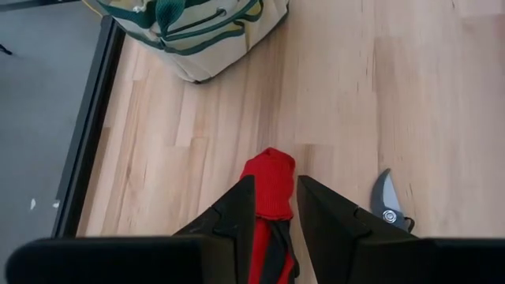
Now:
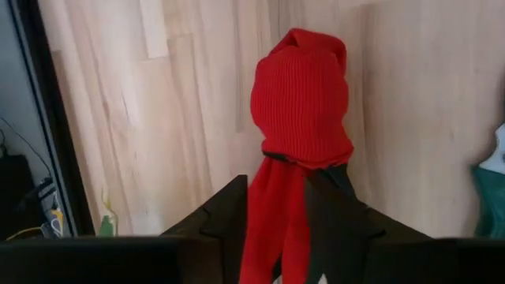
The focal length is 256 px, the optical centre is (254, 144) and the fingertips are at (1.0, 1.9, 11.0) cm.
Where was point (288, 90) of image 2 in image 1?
[263, 176]
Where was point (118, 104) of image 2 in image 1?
[140, 170]
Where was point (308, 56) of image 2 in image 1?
[275, 161]
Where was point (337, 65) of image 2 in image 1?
[289, 169]
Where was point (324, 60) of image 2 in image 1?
[283, 165]
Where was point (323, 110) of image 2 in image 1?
[279, 189]
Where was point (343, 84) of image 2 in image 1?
[291, 180]
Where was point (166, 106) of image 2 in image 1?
[176, 178]
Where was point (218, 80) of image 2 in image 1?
[218, 167]
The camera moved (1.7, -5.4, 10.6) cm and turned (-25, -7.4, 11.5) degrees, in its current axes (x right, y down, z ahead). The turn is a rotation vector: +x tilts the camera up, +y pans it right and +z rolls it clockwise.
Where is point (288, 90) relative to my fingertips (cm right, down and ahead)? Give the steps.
Same point in image 1: (263, 176)
Lens distortion: small
Without the rotation = (263, 176) rotated by (25, 7.4, -11.5) degrees = (293, 55)
Parallax in y = 55 − 90 = -35 px
Pixels from centre = 55 − 144 = -89 px
Depth = (focal length × move down − pixels from centre × move ahead) ÷ parallax = (256 × (-5.4) − (-89) × 10.6) ÷ (-35) = (-1382.4 − (-943.4)) ÷ (-35) = -439 ÷ (-35) = 12.5 cm
Right of the camera = (x − centre x) × depth ÷ focal length = (288 − 254) × 12.5 ÷ 256 = 1.7 cm
Down from the camera = (y − centre y) × depth ÷ focal length = (90 − 144) × 12.5 ÷ 256 = -2.6 cm
From the fingertips = (right, down, depth) − fingertips = (1.7, -2.6, 12.5) − (1.0, 1.9, 11.0) = (0.7, -4.5, 1.5) cm
If I closed now, would that point be between the fingertips? no
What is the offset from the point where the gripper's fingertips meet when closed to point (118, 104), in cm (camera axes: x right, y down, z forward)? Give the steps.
Same point in image 1: (140, 170)
Lens distortion: small
Without the rotation = (140, 170) rotated by (25, 7.4, -11.5) degrees = (171, 76)
Parallax in x = 171 − 118 = 53 px
Pixels from centre = 171 − 254 = -83 px
Depth = (focal length × move right − pixels from centre × move ahead) ÷ parallax = (256 × 1.7 − (-83) × 10.6) ÷ 53 = (435.2 − (-879.8)) ÷ 53 = 1315 ÷ 53 = 24.8 cm
Right of the camera = (x − centre x) × depth ÷ focal length = (118 − 254) × 24.8 ÷ 256 = -13.2 cm
Down from the camera = (y − centre y) × depth ÷ focal length = (104 − 144) × 24.8 ÷ 256 = -3.9 cm
From the fingertips = (right, down, depth) − fingertips = (-13.2, -3.9, 24.8) − (1.0, 1.9, 11.0) = (-14.2, -5.8, 13.8) cm
If I closed now, would that point be between the fingertips? no
